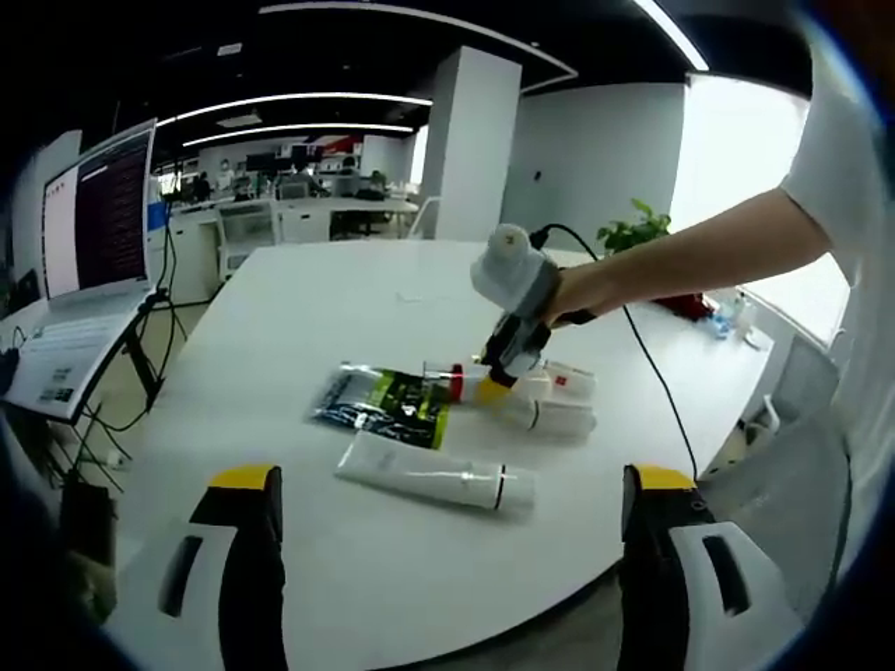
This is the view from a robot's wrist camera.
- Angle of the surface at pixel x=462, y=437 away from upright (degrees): 90
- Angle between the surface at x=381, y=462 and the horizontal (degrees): 18
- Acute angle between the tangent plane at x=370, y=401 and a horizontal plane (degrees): 2
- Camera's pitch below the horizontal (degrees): 30
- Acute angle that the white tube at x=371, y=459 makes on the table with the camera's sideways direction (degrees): 13
